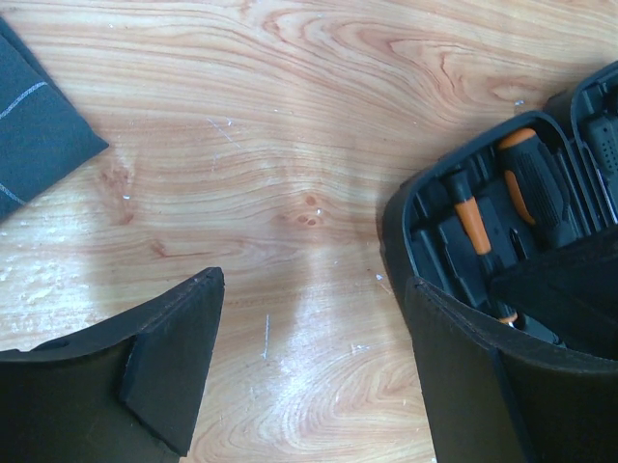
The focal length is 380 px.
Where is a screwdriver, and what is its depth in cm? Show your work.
Location: (535, 182)
Endpoints: (513, 201), (561, 177)
Size in the image = sqrt((561 - 513)^2 + (201 - 177)^2) = 54 px
Physical size: about 3.1 cm
Depth = focal length * physical size / size in the image = 380 * 3.1 / 54 = 21.8 cm
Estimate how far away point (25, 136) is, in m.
0.140
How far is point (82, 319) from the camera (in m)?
0.155
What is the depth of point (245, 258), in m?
0.184
